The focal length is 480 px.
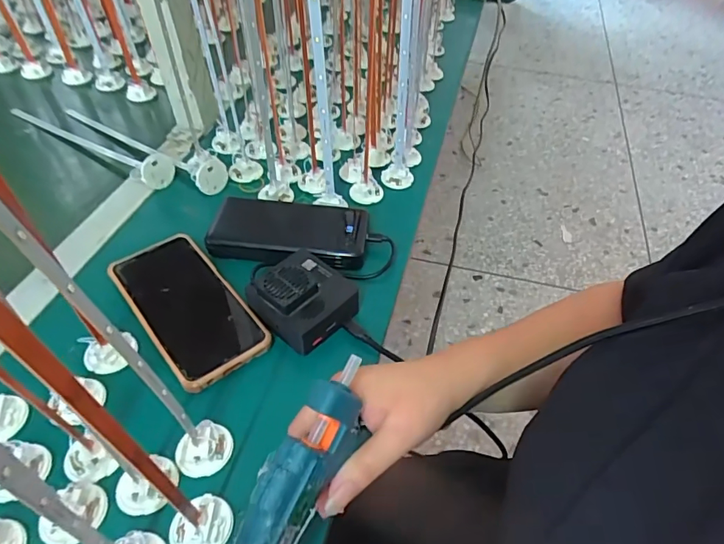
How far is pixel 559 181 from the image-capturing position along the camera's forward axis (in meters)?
1.755

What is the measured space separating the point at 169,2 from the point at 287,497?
0.519m

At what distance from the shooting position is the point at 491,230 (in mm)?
1584

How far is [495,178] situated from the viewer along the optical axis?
1.733 meters

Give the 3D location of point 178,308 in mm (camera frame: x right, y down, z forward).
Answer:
(-160, 32, 443)

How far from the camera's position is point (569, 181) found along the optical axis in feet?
5.772

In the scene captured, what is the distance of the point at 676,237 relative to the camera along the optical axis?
5.038 feet

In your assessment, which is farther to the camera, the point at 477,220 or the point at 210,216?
the point at 477,220

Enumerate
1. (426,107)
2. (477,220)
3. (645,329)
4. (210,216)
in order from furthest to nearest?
1. (477,220)
2. (426,107)
3. (210,216)
4. (645,329)

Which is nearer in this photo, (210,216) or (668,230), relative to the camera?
(210,216)

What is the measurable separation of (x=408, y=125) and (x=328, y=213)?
0.682ft

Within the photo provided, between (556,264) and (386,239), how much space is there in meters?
1.136

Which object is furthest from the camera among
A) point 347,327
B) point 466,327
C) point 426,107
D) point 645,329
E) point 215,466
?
point 466,327

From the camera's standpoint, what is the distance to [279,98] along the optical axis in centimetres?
69.3

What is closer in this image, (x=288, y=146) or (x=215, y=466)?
(x=215, y=466)

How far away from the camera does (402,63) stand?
1.608 ft

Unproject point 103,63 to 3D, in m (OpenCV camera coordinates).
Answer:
(-0.366, -0.297, 0.729)

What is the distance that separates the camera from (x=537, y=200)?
167.2cm

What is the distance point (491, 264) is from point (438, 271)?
0.169 metres

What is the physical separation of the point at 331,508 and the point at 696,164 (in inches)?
83.16

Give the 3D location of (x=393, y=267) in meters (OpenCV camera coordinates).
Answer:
(0.032, -0.005, 0.485)

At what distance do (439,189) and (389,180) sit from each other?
114.7 centimetres

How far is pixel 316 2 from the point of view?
383 millimetres
